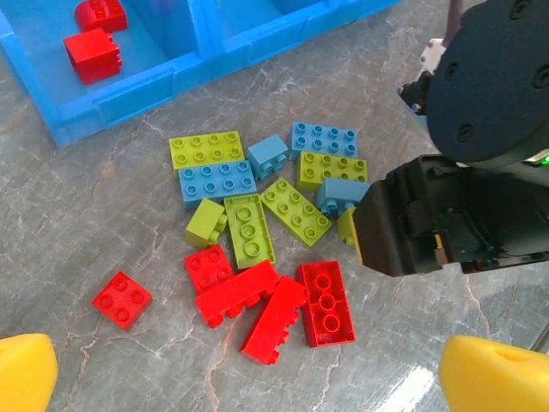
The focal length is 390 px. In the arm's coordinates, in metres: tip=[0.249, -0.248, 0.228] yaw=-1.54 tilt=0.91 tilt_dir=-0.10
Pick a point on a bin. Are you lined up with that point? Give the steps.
Bin: at (117, 95)
Going straight down, the gripper lands at: (201, 381)
Offset right in the picture ~ -0.081 m
Offset up in the picture ~ 0.212 m
Picture right, in the arm's axes = (cos(yaw), sin(yaw)) = (cos(-1.54), sin(-1.54)) = (0.031, -1.000)
Picture up, in the arm's axes = (-sin(yaw), cos(yaw)) = (1.000, 0.031)
Move = offset right * picture right + offset up * picture up = -0.081 * (0.031, -1.000) + 0.212 * (1.000, 0.031) = (0.209, 0.088) m
New position = tip + move = (0.249, -0.248) + (0.209, 0.088) = (0.458, -0.160) m
Length of the move = sqrt(0.209**2 + 0.088**2) = 0.227 m
Lined up (within 0.02 m)? 0.227 >= 0.02, so no
